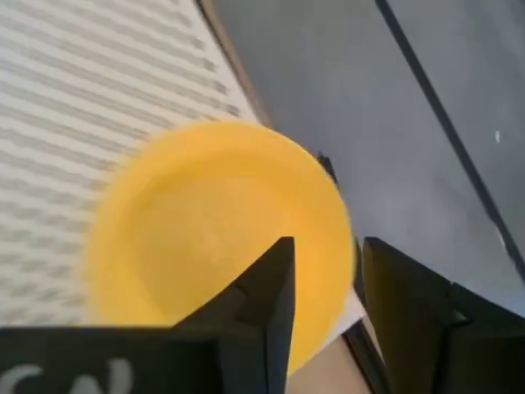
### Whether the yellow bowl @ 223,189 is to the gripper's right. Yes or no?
no

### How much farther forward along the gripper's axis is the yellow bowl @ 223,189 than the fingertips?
about 9.5 cm

